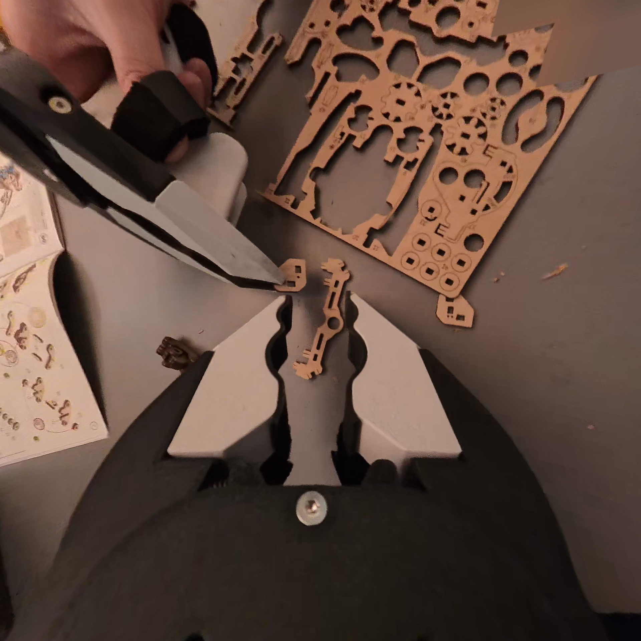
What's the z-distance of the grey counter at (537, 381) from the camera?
14.4 cm.
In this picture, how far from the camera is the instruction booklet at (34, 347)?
19.7 cm.
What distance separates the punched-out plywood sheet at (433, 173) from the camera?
15.2 cm.
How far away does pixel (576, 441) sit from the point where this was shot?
14.0 cm.
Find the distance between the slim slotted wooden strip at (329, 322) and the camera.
16.8 cm.
